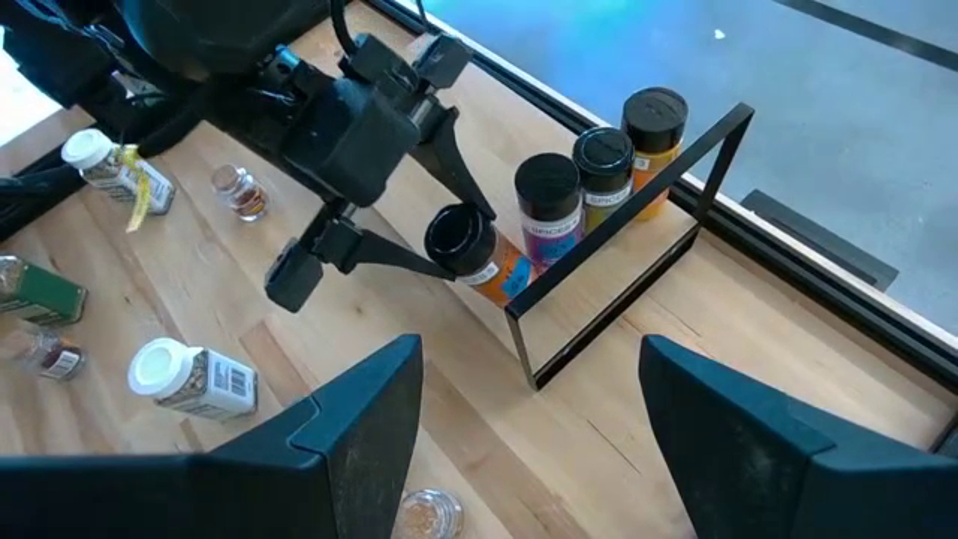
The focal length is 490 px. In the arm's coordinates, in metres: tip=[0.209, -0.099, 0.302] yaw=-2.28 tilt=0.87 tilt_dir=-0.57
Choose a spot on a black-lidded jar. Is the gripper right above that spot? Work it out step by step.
Black-lidded jar: pixel (603, 150)
Where the gripper would land: (567, 484)
Gap right in the image ≈ 0.043 m
Gap up in the image ≈ 0.202 m
Image right, in the arm's axes = (cos(yaw), sin(yaw)) = (cos(-2.28), sin(-2.28)) = (-0.651, -0.759)
Image up, in the arm's axes = (-sin(yaw), cos(yaw)) = (0.759, -0.651)
Move = gap right × image right + gap up × image up = 0.043 × (-0.651, -0.759) + 0.202 × (0.759, -0.651) = (0.125, -0.164) m
New position = tip + move = (0.209, -0.099) + (0.125, -0.164) = (0.334, -0.263) m
Distance to move = √(0.125² + (-0.164)²) = 0.206 m
Lined up (within 0.02 m)? 0.206 ≥ 0.02, so no
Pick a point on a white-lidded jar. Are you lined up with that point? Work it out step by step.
White-lidded jar: pixel (198, 382)
Where the gripper would land: (567, 484)
Gap right in the image ≈ -0.286 m
Gap up in the image ≈ 0.071 m
Image right, in the arm's axes = (cos(yaw), sin(yaw)) = (cos(-2.28), sin(-2.28)) = (-0.651, -0.759)
Image up, in the arm's axes = (-sin(yaw), cos(yaw)) = (0.759, -0.651)
Move = gap right × image right + gap up × image up = -0.286 × (-0.651, -0.759) + 0.071 × (0.759, -0.651) = (0.240, 0.171) m
New position = tip + move = (0.209, -0.099) + (0.240, 0.171) = (0.449, 0.072) m
Distance to move = √(0.240² + 0.171²) = 0.295 m
Lined up (within 0.02 m)? 0.295 ≥ 0.02, so no
